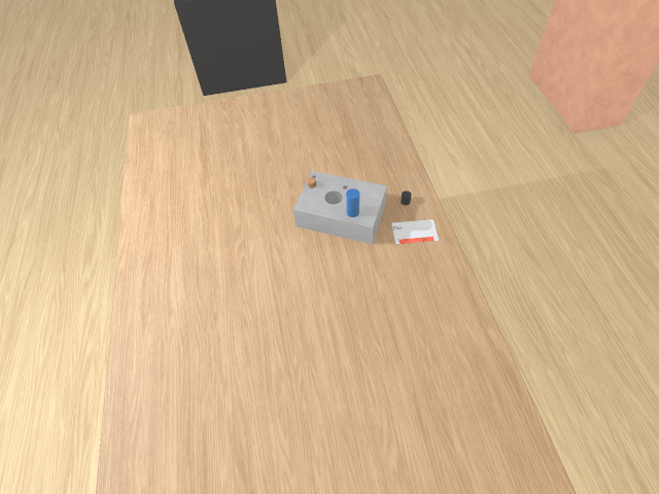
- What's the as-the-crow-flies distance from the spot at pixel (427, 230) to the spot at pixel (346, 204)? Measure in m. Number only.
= 0.18
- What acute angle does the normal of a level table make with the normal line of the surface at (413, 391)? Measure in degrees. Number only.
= 0
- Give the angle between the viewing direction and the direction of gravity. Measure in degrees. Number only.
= 36
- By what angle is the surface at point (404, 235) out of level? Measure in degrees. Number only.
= 0
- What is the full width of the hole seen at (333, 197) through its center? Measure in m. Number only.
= 0.04
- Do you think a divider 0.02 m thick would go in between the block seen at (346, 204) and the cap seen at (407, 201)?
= yes
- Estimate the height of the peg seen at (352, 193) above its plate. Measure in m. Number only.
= 0.05
